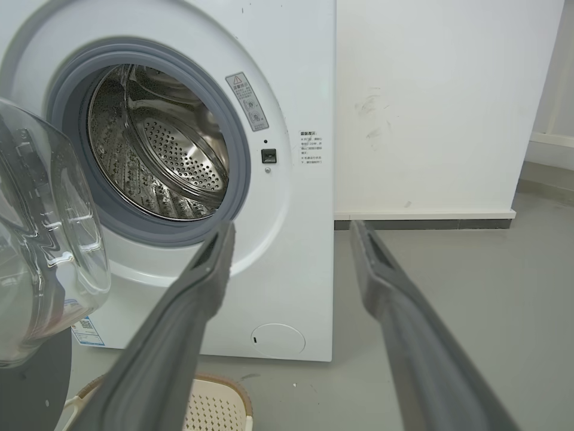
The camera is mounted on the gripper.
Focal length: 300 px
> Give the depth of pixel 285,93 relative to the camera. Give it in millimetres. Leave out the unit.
391
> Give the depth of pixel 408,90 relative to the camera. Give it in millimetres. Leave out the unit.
908
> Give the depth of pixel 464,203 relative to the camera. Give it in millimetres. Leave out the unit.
1059
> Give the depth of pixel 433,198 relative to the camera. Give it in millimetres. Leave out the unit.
1064
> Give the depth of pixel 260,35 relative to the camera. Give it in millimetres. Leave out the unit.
362
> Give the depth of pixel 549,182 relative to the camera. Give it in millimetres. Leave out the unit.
1297
